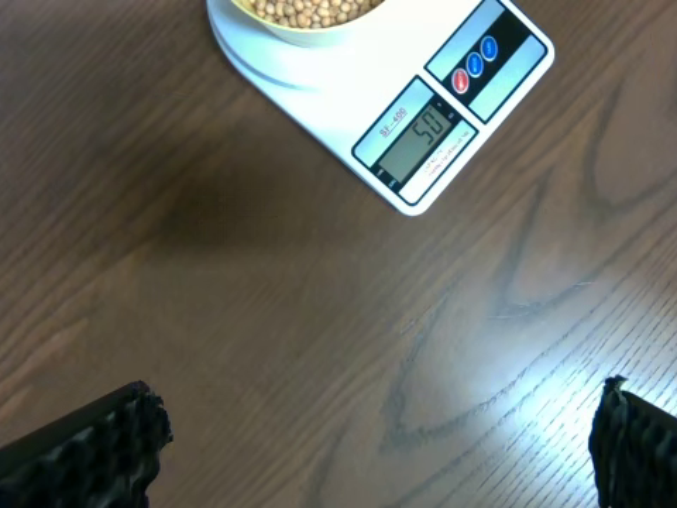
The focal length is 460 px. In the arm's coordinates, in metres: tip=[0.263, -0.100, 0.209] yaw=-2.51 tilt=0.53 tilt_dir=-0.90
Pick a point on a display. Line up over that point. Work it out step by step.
Display: pixel (429, 127)
Going straight down, the gripper lands at: (386, 328)
Gap right in the image ≈ 0.026 m
Gap up in the image ≈ 0.131 m
Image right, in the arm's axes = (cos(yaw), sin(yaw)) = (cos(-2.51), sin(-2.51)) = (-0.807, -0.590)
Image up, in the arm's axes = (-sin(yaw), cos(yaw)) = (0.590, -0.807)
Move = gap right * image right + gap up * image up = 0.026 * (-0.807, -0.590) + 0.131 * (0.590, -0.807) = (0.056, -0.121) m
Target = tip + move = (0.263, -0.100) + (0.056, -0.121) = (0.319, -0.221) m
Distance to move = sqrt(0.056^2 + (-0.121)^2) = 0.133 m
Already lined up (within 0.02 m)? 0.133 >= 0.02, so no
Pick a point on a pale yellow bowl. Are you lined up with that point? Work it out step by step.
Pale yellow bowl: pixel (310, 37)
Going straight down, the gripper lands at: (386, 328)
Gap right in the image ≈ -0.042 m
Gap up in the image ≈ 0.162 m
Image right, in the arm's axes = (cos(yaw), sin(yaw)) = (cos(-2.51), sin(-2.51)) = (-0.807, -0.590)
Image up, in the arm's axes = (-sin(yaw), cos(yaw)) = (0.590, -0.807)
Move = gap right * image right + gap up * image up = -0.042 * (-0.807, -0.590) + 0.162 * (0.590, -0.807) = (0.129, -0.106) m
Target = tip + move = (0.263, -0.100) + (0.129, -0.106) = (0.392, -0.206) m
Distance to move = sqrt(0.129^2 + (-0.106)^2) = 0.167 m
Lined up (within 0.02 m)? 0.167 >= 0.02, so no
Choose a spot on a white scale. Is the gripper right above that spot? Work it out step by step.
White scale: pixel (404, 93)
Going straight down, the gripper lands at: (386, 328)
Gap right in the image ≈ 0.009 m
Gap up in the image ≈ 0.152 m
Image right, in the arm's axes = (cos(yaw), sin(yaw)) = (cos(-2.51), sin(-2.51)) = (-0.807, -0.590)
Image up, in the arm's axes = (-sin(yaw), cos(yaw)) = (0.590, -0.807)
Move = gap right * image right + gap up * image up = 0.009 * (-0.807, -0.590) + 0.152 * (0.590, -0.807) = (0.082, -0.128) m
Target = tip + move = (0.263, -0.100) + (0.082, -0.128) = (0.345, -0.228) m
Distance to move = sqrt(0.082^2 + (-0.128)^2) = 0.152 m
Lined up (within 0.02 m)? 0.152 >= 0.02, so no
